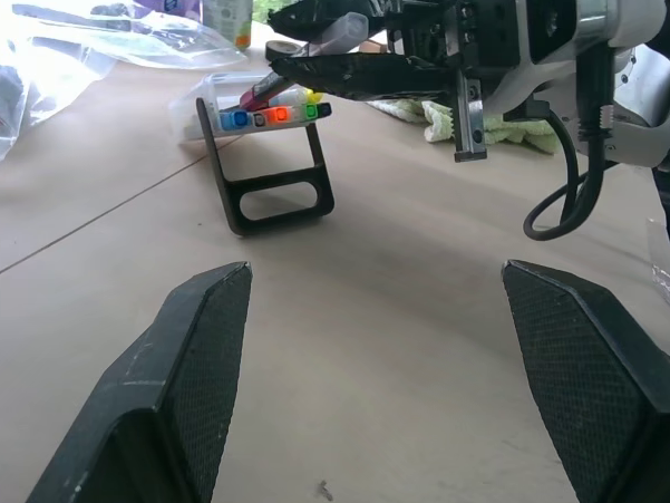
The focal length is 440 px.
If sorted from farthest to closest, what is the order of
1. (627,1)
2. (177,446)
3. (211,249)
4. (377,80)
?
(211,249), (377,80), (627,1), (177,446)

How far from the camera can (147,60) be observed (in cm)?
41.0

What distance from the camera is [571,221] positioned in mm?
234

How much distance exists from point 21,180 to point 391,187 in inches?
10.24

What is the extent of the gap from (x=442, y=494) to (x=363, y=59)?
185 millimetres

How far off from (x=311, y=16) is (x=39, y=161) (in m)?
0.236

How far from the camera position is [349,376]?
0.696ft

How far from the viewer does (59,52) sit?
0.367m

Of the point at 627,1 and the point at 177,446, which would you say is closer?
the point at 177,446

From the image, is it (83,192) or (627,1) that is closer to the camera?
(627,1)

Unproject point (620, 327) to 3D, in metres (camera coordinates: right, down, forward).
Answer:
(0.044, 0.012, 0.066)

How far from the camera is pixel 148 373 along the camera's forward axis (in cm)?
6.1

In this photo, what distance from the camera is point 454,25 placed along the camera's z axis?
0.192 meters

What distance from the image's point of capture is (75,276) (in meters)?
0.235

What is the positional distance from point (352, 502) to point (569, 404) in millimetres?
121

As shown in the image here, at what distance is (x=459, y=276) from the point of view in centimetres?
28.3

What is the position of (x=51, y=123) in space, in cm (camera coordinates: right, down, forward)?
(-22.6, -10.3, 35.2)

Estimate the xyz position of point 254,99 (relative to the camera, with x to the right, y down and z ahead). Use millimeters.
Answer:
(-46, -87, 253)

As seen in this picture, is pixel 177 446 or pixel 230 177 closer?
pixel 177 446

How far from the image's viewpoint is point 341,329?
9.22 inches

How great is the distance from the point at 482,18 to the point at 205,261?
19.0cm

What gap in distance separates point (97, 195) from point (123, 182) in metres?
0.022

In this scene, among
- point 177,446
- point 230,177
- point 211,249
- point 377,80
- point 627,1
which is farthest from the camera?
point 230,177
